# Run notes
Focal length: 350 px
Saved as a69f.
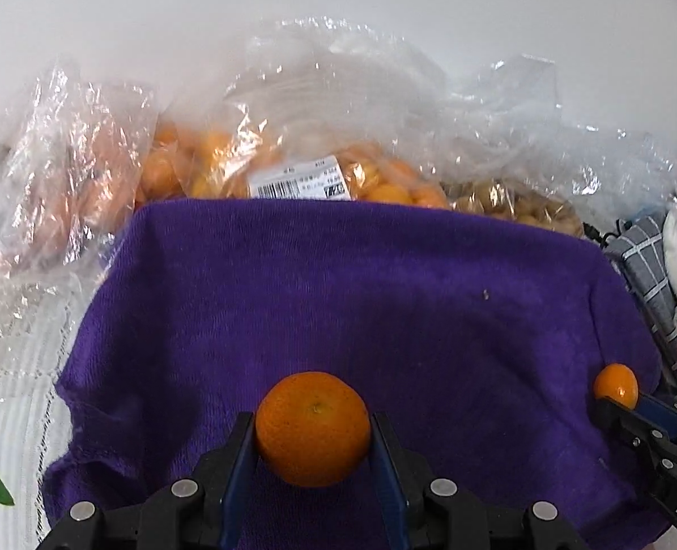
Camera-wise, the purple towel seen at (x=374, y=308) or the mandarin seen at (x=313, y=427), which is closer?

It's the mandarin.

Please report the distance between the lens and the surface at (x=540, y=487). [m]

The camera is 0.126 m from the surface at (x=540, y=487).

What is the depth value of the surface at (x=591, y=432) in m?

About 0.150 m.

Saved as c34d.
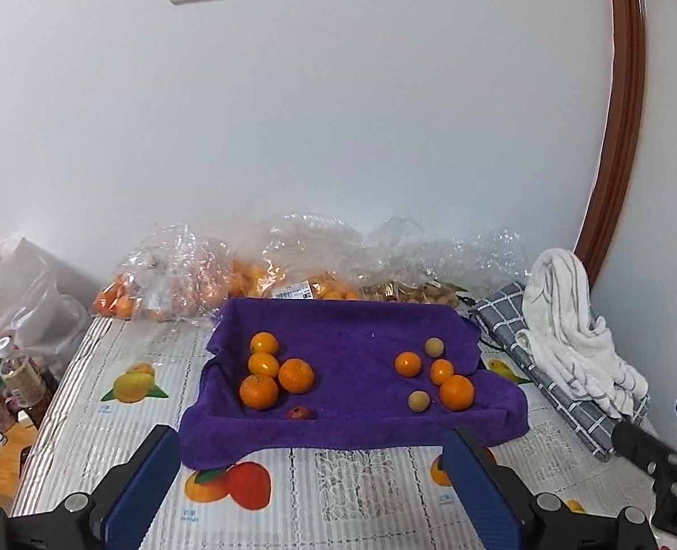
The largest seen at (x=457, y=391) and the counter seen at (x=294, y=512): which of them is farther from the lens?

Looks like the largest.

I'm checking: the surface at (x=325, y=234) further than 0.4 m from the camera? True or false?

True.

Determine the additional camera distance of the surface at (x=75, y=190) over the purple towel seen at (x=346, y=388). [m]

Something like 0.083 m.

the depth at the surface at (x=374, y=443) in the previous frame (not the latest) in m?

Depth: 0.097 m.

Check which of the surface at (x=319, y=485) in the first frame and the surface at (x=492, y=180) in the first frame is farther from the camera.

The surface at (x=492, y=180) in the first frame, by depth.

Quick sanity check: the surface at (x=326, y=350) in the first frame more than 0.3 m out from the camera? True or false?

False.

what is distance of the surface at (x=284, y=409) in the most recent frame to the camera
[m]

Close to 0.350 m.

